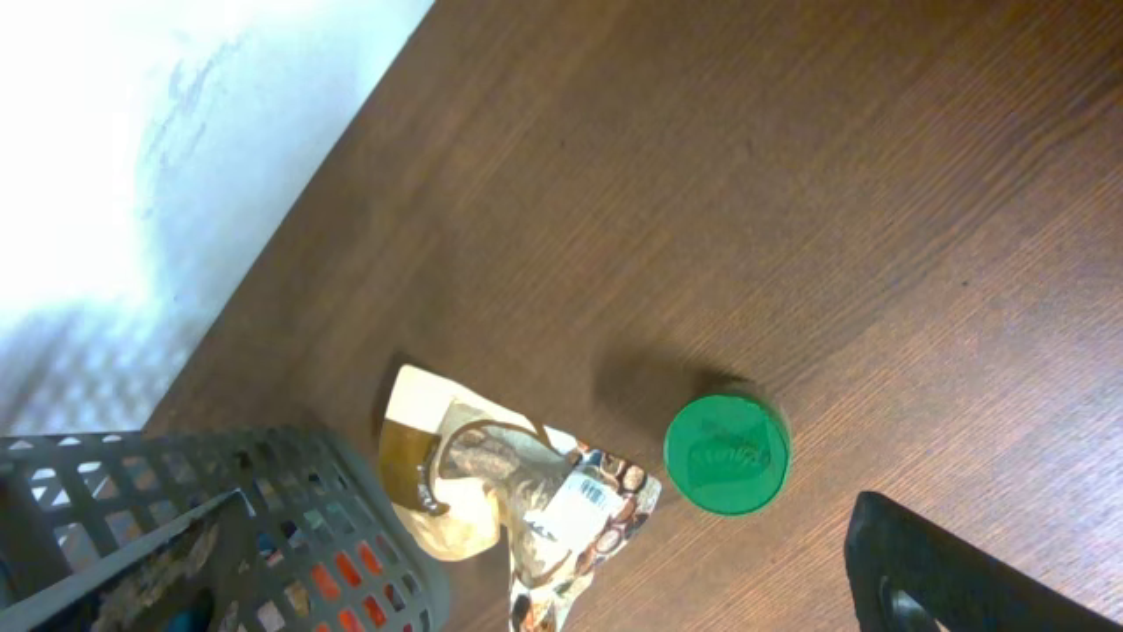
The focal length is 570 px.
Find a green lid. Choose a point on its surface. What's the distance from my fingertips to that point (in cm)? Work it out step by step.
Where the fingertips would meet: pixel (555, 523), depth ~ 9.5 cm
Green lid: pixel (727, 446), depth ~ 30.5 cm
Forward = object depth - fingertip depth = 30.5 - 9.5 = 21.0 cm
Right of the fingertips ~ 9.2 cm
Down from the fingertips ~ 3.6 cm
Distance = sqrt(forward**2 + right**2 + down**2) = sqrt(21.0**2 + 9.2**2 + 3.6**2) = 23.2 cm
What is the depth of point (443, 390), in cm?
45.9
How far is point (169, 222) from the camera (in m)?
0.458
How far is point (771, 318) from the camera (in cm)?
37.5
